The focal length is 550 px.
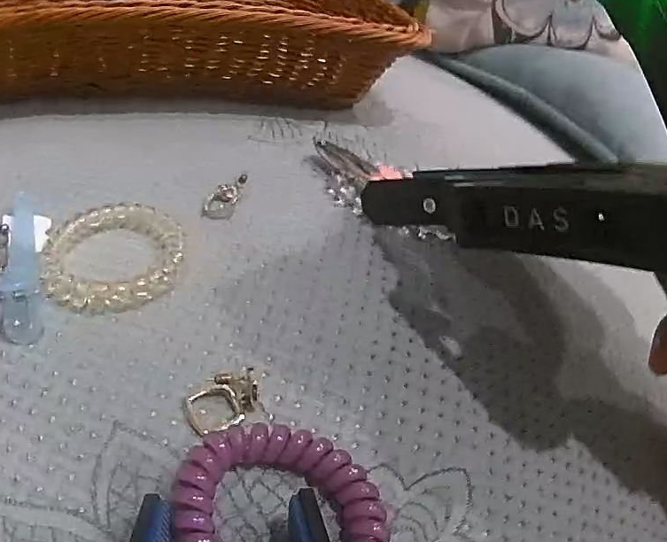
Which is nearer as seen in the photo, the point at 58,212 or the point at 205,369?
the point at 205,369

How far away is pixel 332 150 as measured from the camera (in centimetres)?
27.4

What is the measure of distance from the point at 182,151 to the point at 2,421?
15.6 cm

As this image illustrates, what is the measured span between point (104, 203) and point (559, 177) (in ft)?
0.530

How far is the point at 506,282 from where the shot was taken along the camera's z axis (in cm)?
22.5

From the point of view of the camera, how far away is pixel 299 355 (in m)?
0.163

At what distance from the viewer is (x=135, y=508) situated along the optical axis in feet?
0.370

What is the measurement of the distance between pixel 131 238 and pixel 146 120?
10.3 centimetres

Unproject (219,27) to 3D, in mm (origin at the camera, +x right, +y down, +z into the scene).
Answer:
(-50, -122, 246)

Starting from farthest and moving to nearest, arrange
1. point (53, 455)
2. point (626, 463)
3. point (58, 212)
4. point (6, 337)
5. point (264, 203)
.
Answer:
point (264, 203) > point (58, 212) > point (626, 463) > point (6, 337) > point (53, 455)

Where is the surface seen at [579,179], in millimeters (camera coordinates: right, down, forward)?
(67, -27, 136)

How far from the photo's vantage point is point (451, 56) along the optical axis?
54.2 centimetres

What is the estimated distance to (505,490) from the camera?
146 mm

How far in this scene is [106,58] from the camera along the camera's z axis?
0.820 feet

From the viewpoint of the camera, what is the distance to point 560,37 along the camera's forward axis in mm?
534

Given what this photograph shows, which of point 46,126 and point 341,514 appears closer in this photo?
point 341,514

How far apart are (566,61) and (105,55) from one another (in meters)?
0.444

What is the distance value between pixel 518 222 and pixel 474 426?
0.210 ft

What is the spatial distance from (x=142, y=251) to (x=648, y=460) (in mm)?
201

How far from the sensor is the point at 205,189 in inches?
8.69

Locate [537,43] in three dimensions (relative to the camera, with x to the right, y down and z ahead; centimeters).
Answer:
(22.8, -25.3, 53.1)

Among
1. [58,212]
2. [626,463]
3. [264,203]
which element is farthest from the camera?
[264,203]

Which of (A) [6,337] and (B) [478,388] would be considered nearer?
(A) [6,337]
